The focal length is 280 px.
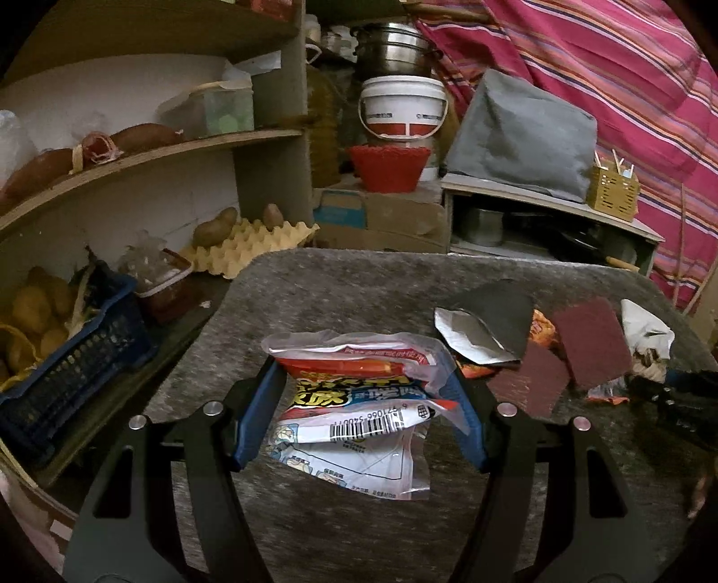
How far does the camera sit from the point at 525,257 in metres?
0.760

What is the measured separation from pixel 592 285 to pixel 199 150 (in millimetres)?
702

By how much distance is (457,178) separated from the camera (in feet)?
2.514

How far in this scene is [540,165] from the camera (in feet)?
2.083

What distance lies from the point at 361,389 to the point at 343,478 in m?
0.034

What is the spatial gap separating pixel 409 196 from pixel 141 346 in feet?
2.187

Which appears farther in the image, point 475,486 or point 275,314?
point 275,314

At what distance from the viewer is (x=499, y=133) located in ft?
2.217

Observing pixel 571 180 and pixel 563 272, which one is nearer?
pixel 563 272

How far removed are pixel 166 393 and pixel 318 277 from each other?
0.225 meters

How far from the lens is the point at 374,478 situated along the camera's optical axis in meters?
0.076

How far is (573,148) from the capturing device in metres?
0.548

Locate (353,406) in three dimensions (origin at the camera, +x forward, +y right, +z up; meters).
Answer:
(0.087, -0.002, -0.040)

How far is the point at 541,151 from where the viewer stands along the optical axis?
61.0cm

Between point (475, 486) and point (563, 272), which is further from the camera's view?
point (563, 272)

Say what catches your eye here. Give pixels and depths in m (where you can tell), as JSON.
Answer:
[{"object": "egg tray", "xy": [242, 247], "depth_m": 0.623}, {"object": "white bucket", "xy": [404, 112], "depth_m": 0.759}, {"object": "blue basket", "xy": [67, 359]}, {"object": "crumpled snack wrapper", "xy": [359, 404], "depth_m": 0.088}, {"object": "grey table", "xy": [341, 287], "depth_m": 0.327}]

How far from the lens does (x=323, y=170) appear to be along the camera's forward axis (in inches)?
31.08

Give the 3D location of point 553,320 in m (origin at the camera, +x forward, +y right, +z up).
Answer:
(0.220, 0.189, -0.033)
